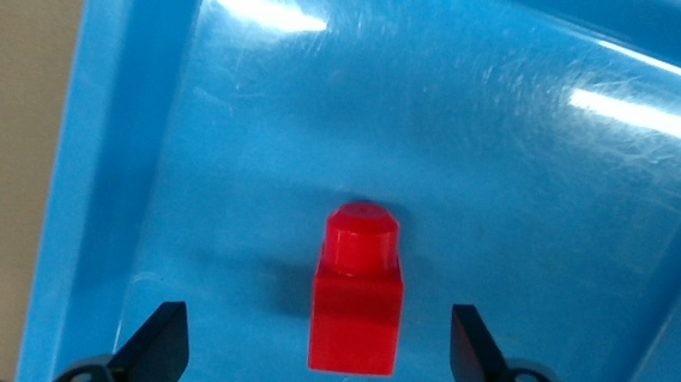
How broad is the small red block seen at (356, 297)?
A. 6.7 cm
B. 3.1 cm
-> B
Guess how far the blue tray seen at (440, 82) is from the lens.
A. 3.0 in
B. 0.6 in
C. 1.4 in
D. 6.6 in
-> D
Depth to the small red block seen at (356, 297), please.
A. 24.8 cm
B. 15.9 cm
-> B
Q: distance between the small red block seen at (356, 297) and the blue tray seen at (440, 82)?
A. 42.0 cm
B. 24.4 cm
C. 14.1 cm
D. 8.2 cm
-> D
